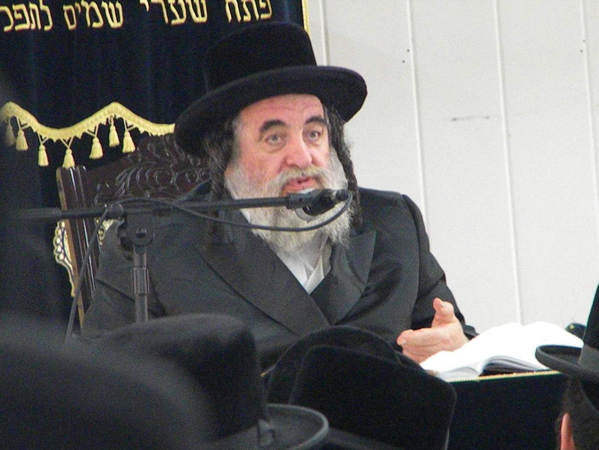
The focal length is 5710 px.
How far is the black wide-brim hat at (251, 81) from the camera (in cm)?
919.2
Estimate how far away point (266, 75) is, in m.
9.127
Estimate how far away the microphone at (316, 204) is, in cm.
890.0
